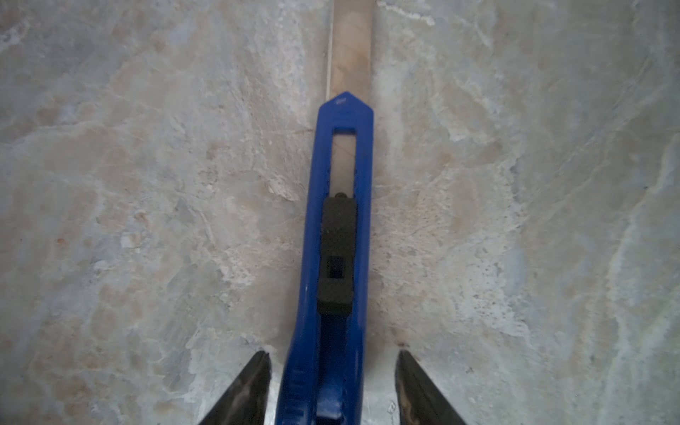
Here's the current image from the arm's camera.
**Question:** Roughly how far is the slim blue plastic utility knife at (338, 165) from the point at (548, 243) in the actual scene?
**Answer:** 0.100 m

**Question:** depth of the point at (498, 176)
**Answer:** 0.107 m

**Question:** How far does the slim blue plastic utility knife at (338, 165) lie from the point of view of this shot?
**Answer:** 0.102 m

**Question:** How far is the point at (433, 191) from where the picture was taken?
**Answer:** 0.108 m

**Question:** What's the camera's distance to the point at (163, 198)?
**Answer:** 0.109 m

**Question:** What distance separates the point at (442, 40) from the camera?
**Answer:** 0.107 m

